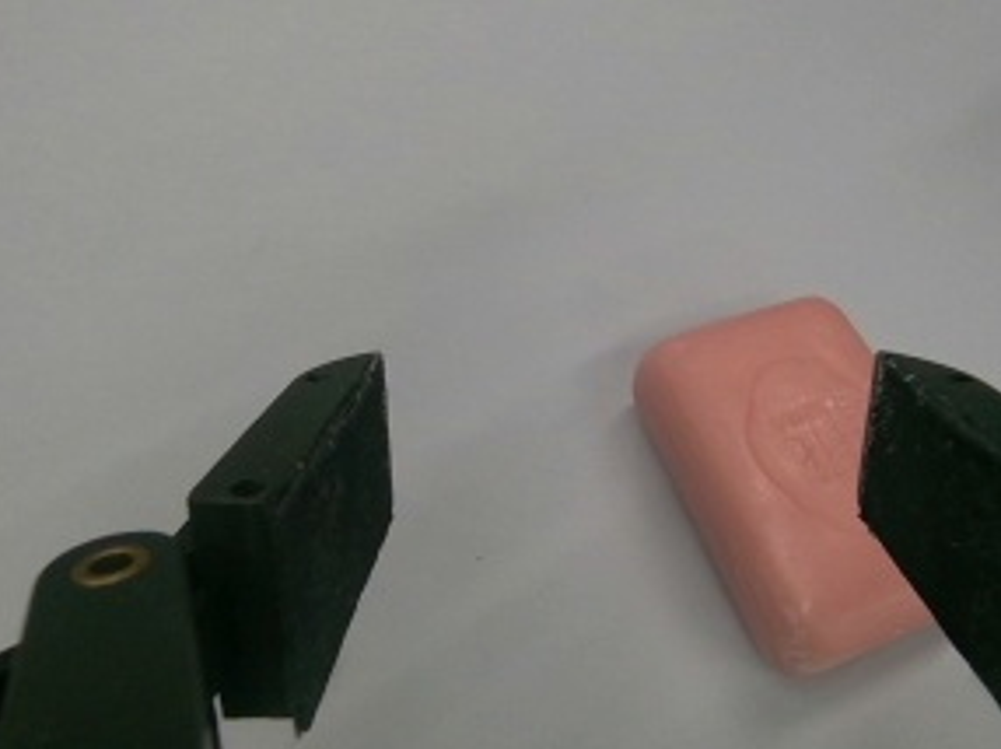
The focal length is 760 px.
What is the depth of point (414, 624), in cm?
16.4
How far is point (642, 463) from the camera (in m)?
0.187
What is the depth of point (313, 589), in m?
0.075
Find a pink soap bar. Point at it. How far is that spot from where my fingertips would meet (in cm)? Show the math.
Where the fingertips would meet: pixel (611, 411), depth ≈ 11.4 cm
Pink soap bar: pixel (754, 386), depth ≈ 16.7 cm
Ahead = object depth - fingertip depth = 16.7 - 11.4 = 5.3 cm
Right of the fingertips ≈ 3.6 cm
Down from the fingertips ≈ -0.2 cm
Total distance = √(ahead² + right² + down²) = √(5.3² + 3.6² + (-0.2)²) = 6.4 cm
